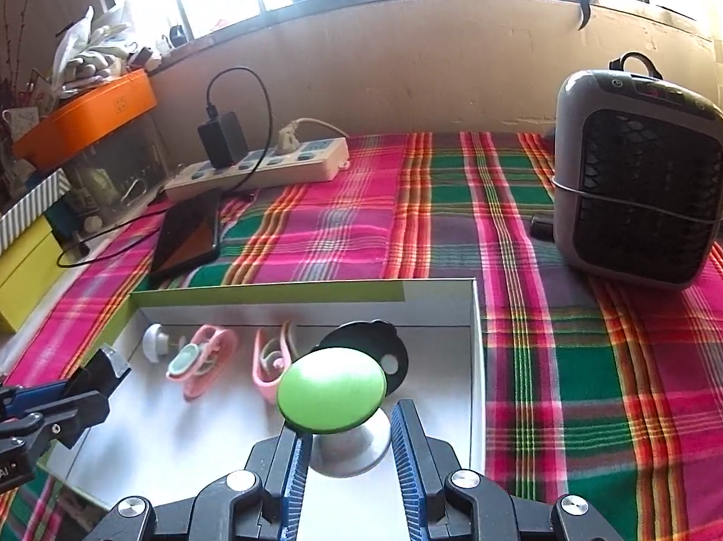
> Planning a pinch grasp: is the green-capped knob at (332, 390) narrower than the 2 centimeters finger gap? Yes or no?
no
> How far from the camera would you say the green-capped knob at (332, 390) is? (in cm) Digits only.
10.5
